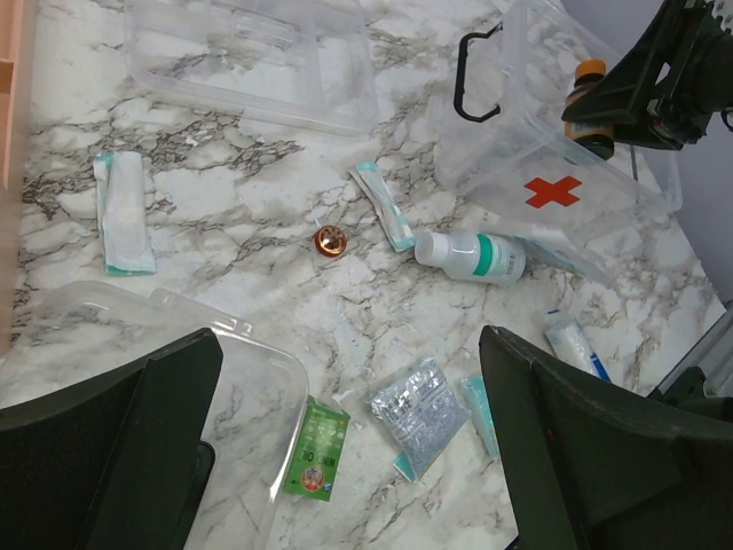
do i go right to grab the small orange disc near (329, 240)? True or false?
False.
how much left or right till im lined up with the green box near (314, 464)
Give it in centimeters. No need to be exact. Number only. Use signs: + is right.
-3
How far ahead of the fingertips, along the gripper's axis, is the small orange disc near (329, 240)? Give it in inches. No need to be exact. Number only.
7
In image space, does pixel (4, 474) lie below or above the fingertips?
Below.
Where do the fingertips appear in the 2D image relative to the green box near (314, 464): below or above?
Above.
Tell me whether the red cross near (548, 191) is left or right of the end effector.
right
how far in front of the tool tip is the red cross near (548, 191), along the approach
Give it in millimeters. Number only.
263
